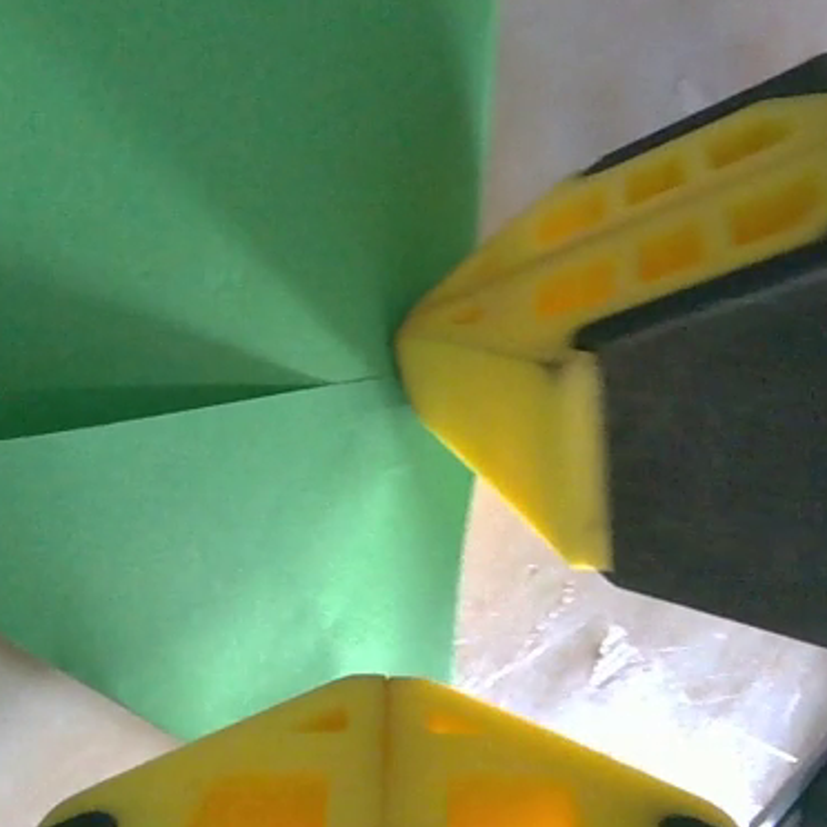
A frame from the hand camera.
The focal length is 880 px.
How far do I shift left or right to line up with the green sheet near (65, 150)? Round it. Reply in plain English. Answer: The side-to-side move that centers the gripper on the green sheet near (65, 150) is 3 centimeters left.
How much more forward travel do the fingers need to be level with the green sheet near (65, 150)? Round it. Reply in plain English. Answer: The along-axis distance from the fingertips to the green sheet near (65, 150) works out to 2 centimeters.
